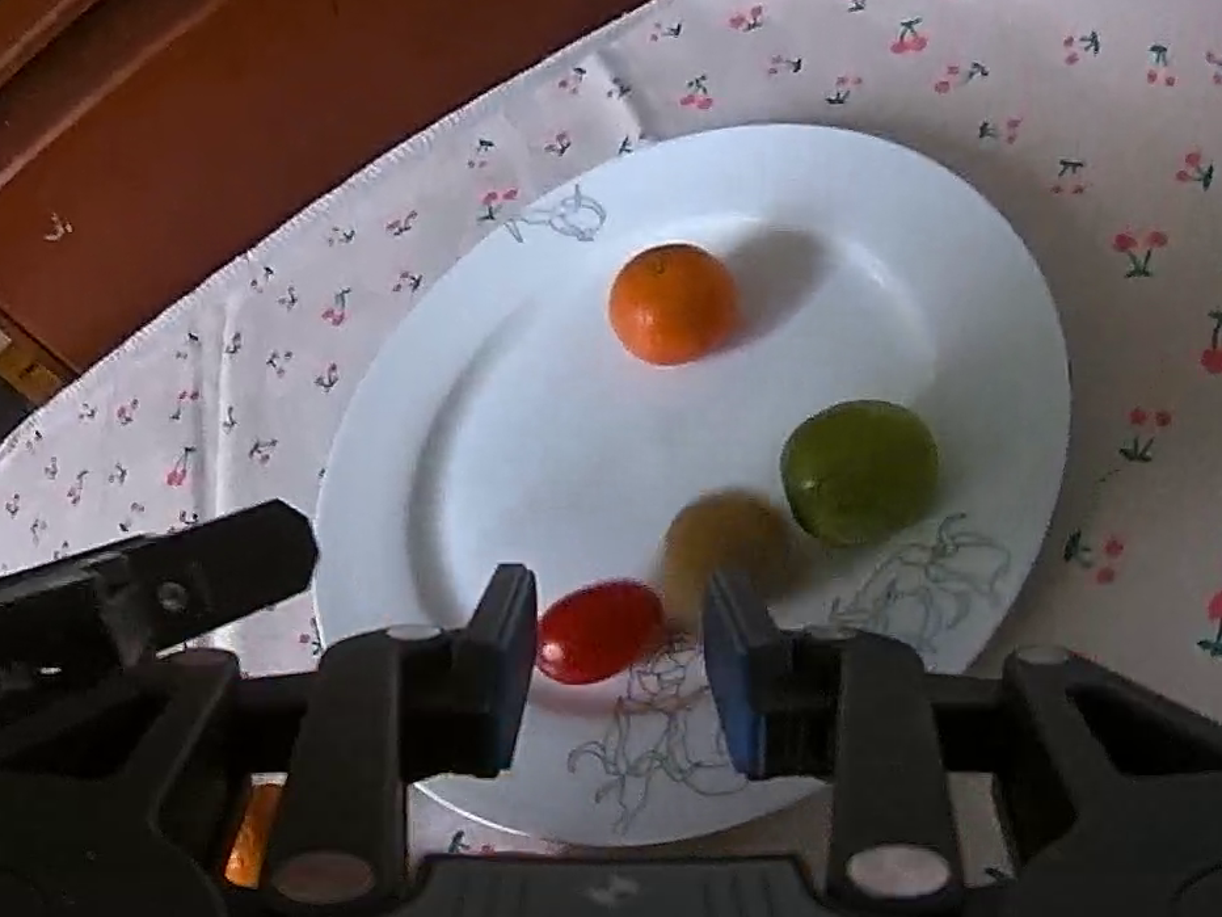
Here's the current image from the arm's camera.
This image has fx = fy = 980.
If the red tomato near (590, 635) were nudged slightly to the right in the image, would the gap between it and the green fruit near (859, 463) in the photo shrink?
yes
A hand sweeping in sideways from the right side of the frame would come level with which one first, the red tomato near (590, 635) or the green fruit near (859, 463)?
the green fruit
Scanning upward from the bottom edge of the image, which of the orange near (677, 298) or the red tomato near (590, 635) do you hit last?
the orange
